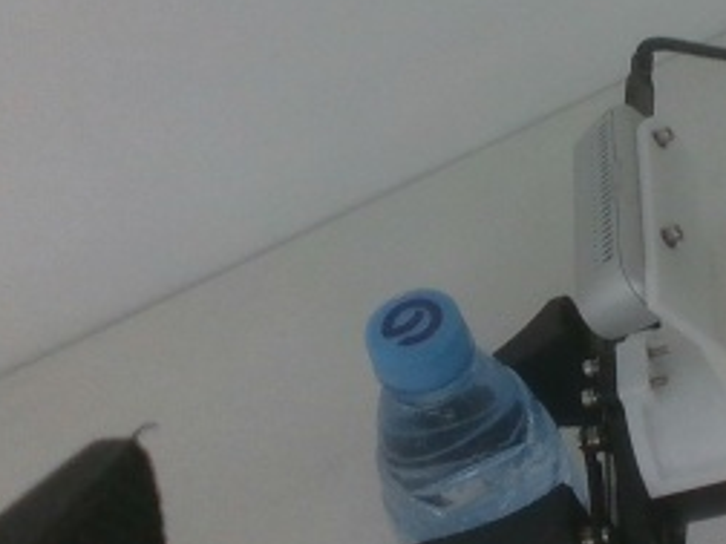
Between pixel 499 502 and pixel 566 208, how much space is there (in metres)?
0.293

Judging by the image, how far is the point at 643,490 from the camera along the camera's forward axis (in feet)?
1.265

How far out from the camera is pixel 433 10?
640 mm

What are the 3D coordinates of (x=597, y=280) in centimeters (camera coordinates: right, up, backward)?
(6.3, -0.3, -34.7)

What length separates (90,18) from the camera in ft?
1.844

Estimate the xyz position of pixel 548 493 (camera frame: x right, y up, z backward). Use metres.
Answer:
(0.057, -0.068, -0.399)

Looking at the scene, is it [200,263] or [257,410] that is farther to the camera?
[200,263]

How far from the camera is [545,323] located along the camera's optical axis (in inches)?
17.43

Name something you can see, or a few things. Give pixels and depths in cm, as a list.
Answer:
- bottle (459, 441): 39.7 cm

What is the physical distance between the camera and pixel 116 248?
642 mm

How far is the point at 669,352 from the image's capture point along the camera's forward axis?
35.9 cm

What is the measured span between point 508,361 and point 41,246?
0.868ft

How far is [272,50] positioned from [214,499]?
0.204m

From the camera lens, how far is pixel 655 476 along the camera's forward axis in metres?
0.366

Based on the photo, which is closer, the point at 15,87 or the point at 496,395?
the point at 496,395

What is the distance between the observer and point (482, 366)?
40.5cm

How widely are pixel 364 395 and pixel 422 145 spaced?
15.3 cm
